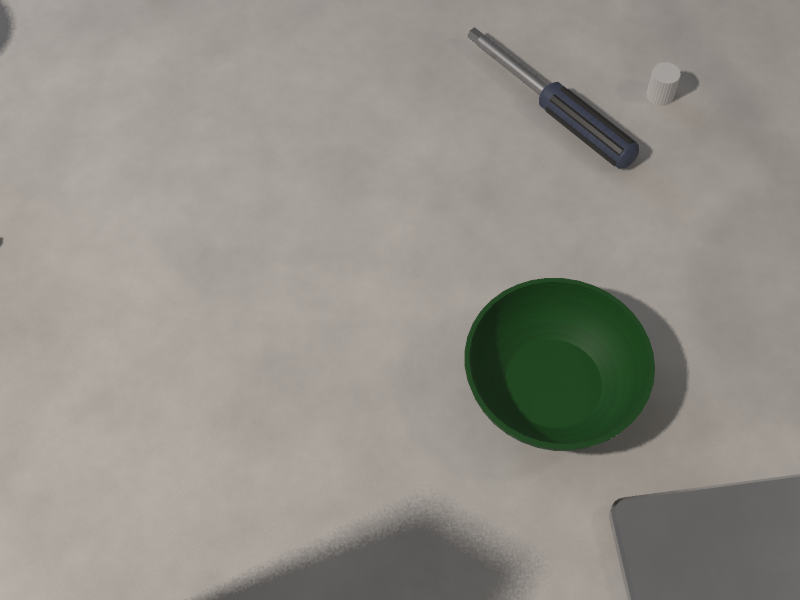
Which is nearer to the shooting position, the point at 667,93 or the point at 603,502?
the point at 603,502

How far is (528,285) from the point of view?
65.7 cm

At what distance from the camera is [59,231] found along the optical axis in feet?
2.377

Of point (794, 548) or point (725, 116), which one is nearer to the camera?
point (794, 548)

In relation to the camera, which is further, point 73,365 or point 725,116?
point 725,116

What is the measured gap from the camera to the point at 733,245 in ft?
2.330

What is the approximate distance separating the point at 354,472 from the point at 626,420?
159 millimetres

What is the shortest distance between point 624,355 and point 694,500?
0.094 meters

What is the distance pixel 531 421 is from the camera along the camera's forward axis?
2.129 feet

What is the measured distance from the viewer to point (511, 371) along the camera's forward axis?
2.181 feet

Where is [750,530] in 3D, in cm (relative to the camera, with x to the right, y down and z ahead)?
(19.4, 12.8, 60.7)

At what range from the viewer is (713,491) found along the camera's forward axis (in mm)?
618

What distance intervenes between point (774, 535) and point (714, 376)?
0.104 meters

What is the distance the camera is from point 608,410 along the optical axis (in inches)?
25.43

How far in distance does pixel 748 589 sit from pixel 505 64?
1.266 ft

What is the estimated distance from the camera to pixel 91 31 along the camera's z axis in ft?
2.655

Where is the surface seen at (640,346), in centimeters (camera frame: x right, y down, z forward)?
(14.1, 2.7, 64.4)
